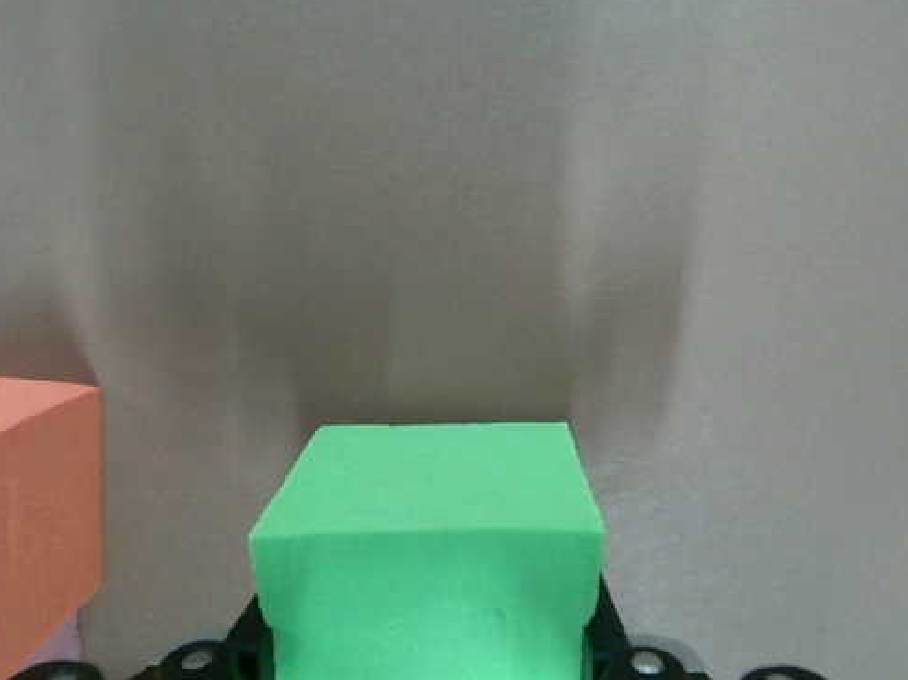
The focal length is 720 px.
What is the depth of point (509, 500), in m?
0.13
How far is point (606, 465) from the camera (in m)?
0.18
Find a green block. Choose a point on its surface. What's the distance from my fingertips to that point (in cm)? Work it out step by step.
Where the fingertips would meet: pixel (438, 620), depth ≈ 16.4 cm
Green block: pixel (430, 555), depth ≈ 12.1 cm
Ahead = object depth - fingertip depth = 12.1 - 16.4 = -4.3 cm
Right of the fingertips ≈ 0.1 cm
Down from the fingertips ≈ -2.8 cm
Straight-line distance = √(ahead² + right² + down²) = √((-4.3)² + 0.1² + (-2.8)²) = 5.1 cm
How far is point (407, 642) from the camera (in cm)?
12.4
